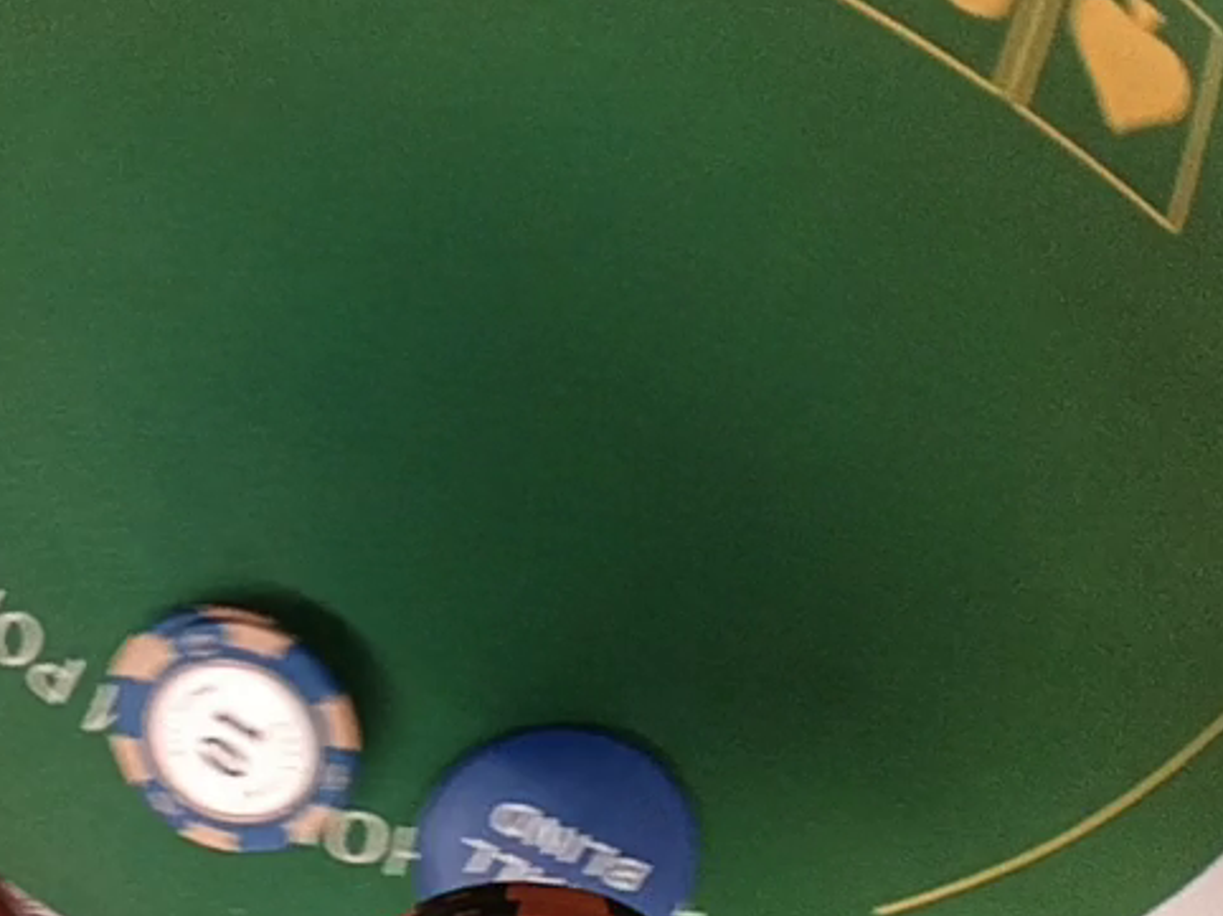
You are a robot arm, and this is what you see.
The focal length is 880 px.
Input: Jaw opening for the chip at (237, 739)? Give it in inches. Tell me briefly.
Output: Something like 1.7 inches.
Input: Say the depth of the chip at (237, 739). Give it in inches. Tell me briefly.
Output: Depth: 5.2 inches.
